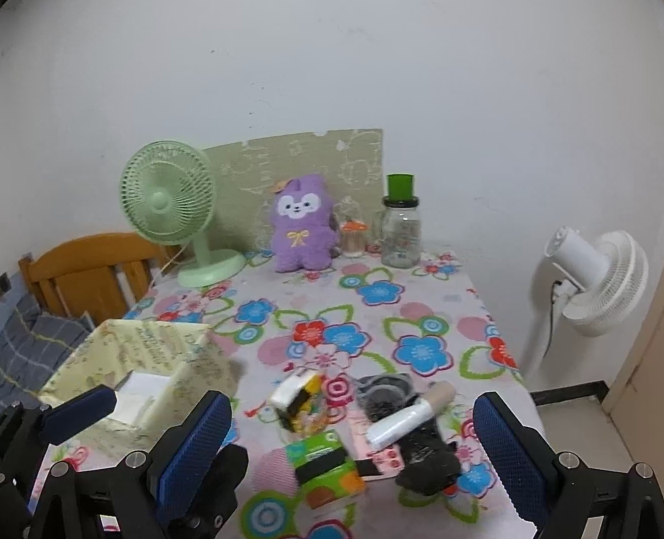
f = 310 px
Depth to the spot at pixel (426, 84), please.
Roughly 584 mm.
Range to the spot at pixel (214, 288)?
Roughly 617 mm.
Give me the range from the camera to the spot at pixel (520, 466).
Roughly 63 mm.
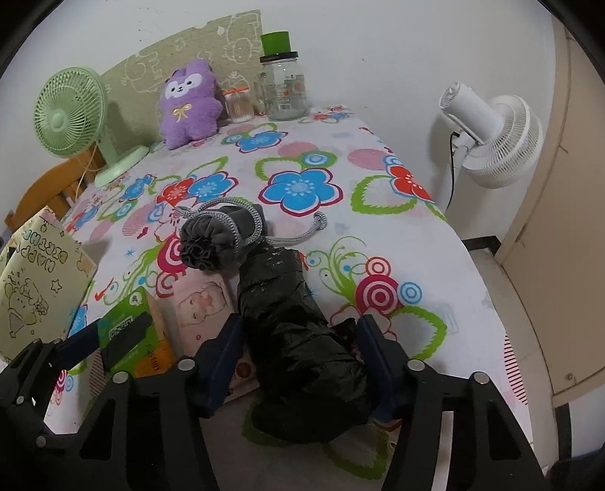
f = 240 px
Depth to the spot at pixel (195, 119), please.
Roughly 385 mm.
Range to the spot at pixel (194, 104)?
Roughly 374 mm.
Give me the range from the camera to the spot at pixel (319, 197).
Roughly 214 mm.
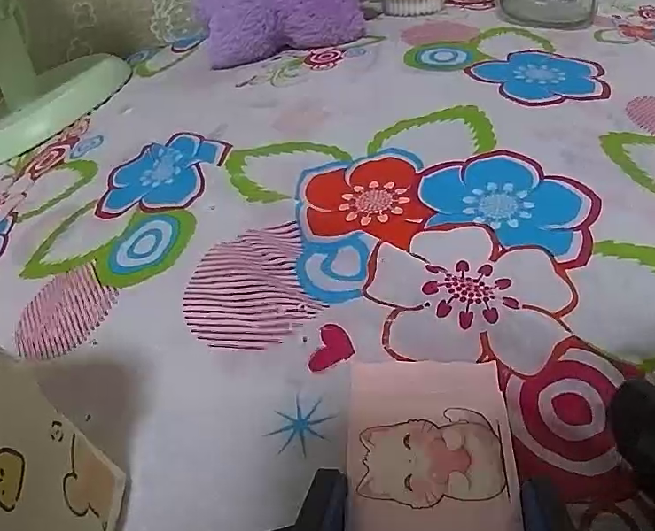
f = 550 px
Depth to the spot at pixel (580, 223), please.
Roughly 185 mm.
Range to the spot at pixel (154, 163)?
Roughly 289 mm.
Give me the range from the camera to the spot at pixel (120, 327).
Roughly 193 mm.
